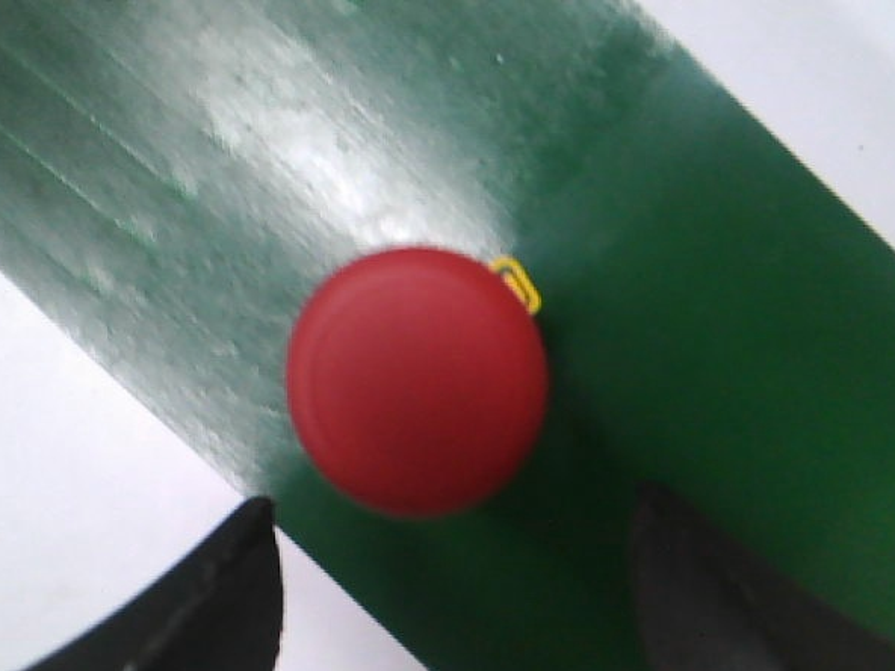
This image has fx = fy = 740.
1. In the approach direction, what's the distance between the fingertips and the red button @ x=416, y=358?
1.6 centimeters
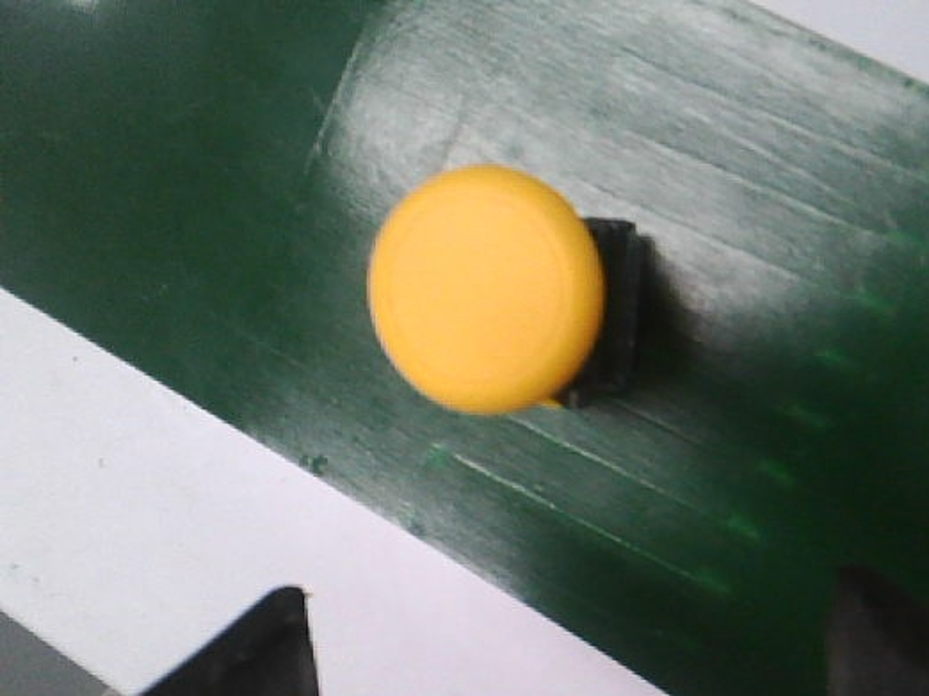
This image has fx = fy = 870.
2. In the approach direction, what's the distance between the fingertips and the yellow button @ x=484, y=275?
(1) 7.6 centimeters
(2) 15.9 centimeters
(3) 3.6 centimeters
(3) 3.6 centimeters
